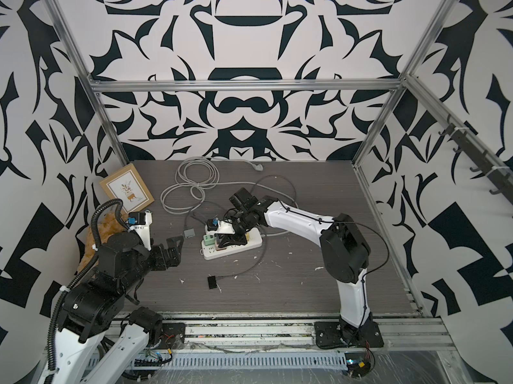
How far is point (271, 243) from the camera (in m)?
0.95
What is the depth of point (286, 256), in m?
0.92
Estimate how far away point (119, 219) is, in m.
0.52
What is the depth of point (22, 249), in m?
0.64
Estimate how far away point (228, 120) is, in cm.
108.9
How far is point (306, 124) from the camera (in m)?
1.11
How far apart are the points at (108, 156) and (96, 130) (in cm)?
13.5
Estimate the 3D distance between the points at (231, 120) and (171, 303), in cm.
76.7
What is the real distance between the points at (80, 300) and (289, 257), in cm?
70.1
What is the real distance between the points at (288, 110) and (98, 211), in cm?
87.8
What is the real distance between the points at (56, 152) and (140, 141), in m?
0.42
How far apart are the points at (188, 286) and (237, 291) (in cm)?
17.4
